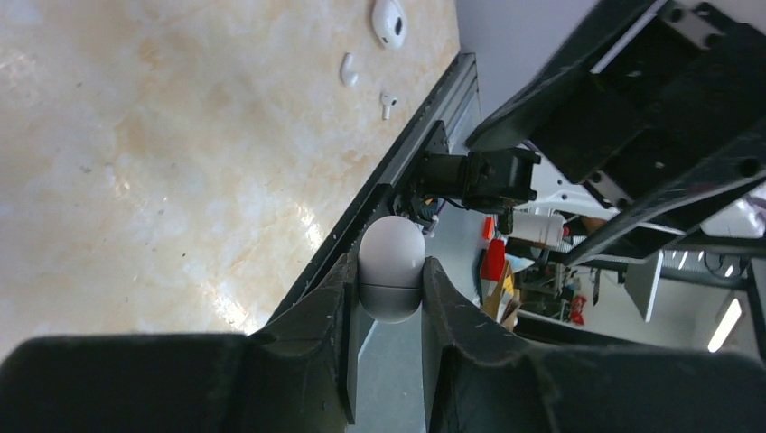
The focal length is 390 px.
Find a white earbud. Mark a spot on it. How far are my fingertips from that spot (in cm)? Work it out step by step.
Where the fingertips would meet: at (389, 267), depth: about 14.9 cm
White earbud: at (350, 76), depth: about 37.7 cm
Ahead = object depth - fingertip depth = 37.7 - 14.9 = 22.8 cm
Right of the fingertips: about -3.8 cm
Down from the fingertips: about -15.5 cm
Distance = sqrt(ahead^2 + right^2 + down^2) = sqrt(22.8^2 + (-3.8)^2 + (-15.5)^2) = 27.8 cm
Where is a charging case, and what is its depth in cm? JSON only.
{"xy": [389, 20], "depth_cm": 40.6}
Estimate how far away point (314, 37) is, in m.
0.33
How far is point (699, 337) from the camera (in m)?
4.19
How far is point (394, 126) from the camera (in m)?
0.49
